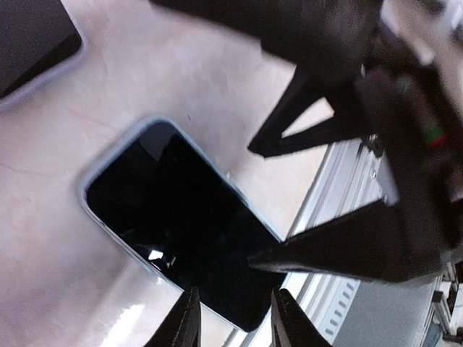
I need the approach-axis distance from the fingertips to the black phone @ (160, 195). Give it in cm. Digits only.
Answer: 7
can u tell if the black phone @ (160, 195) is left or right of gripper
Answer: left
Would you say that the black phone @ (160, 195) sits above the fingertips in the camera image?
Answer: yes
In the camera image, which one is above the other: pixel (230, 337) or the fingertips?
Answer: the fingertips
